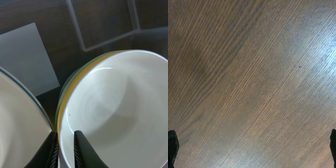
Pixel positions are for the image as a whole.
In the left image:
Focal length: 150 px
What is the remaining forward travel for the fingers to reach the round white bowl at (123, 103)?
69 millimeters

Does reaching the round white bowl at (123, 103) mean moving the hand left or right?
Right

